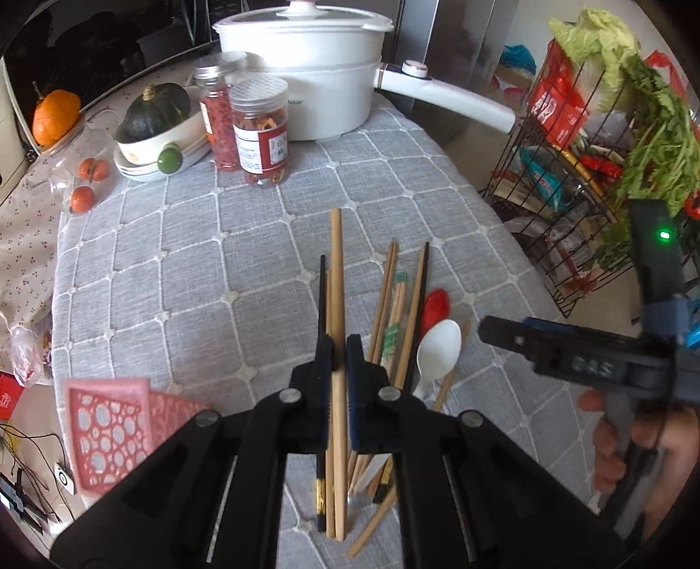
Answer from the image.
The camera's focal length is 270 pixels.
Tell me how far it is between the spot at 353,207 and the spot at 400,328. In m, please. approx. 0.142 m
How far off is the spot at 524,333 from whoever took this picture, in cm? approx. 12.6 cm
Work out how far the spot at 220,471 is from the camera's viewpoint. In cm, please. approx. 5.1 cm
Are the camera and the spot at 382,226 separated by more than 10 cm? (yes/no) yes
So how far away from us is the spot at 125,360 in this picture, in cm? approx. 18.8 cm
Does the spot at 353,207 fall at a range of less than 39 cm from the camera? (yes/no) yes
